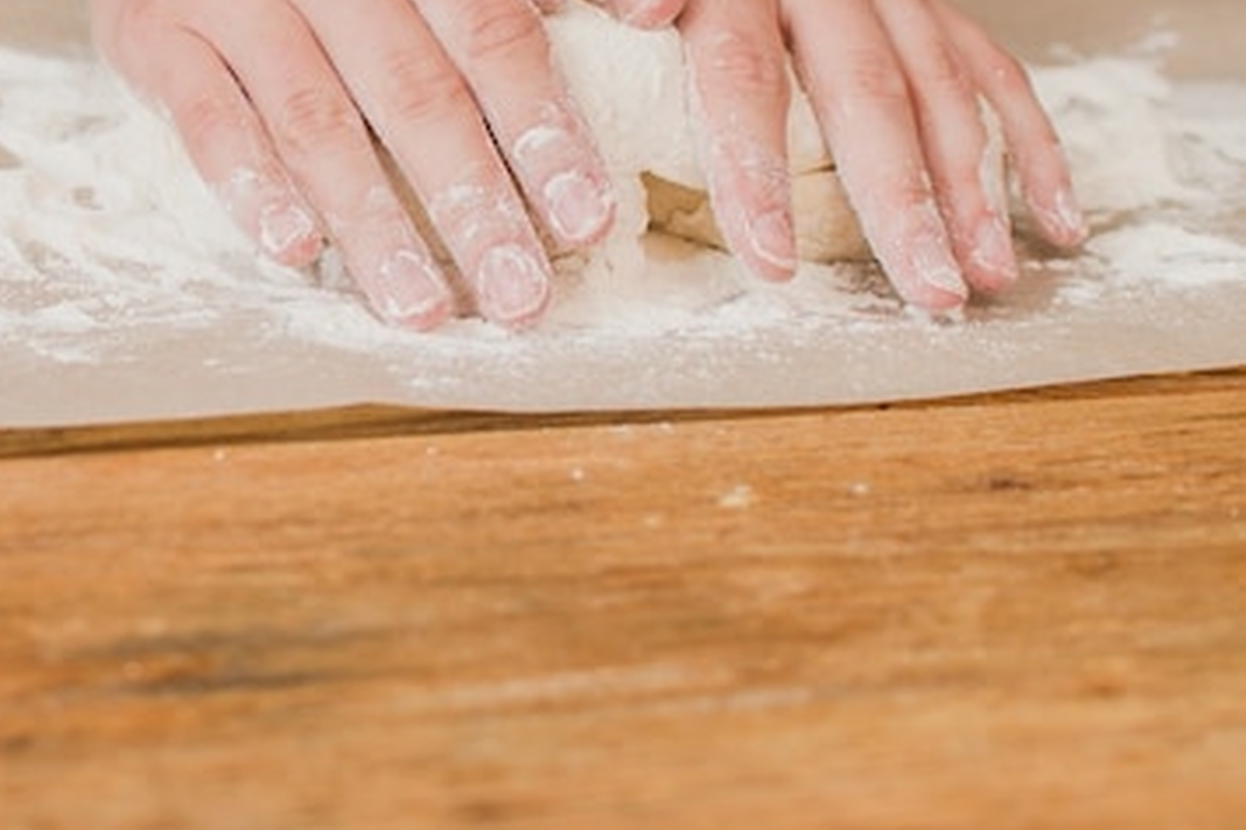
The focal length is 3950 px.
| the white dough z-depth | 88.7 centimeters |
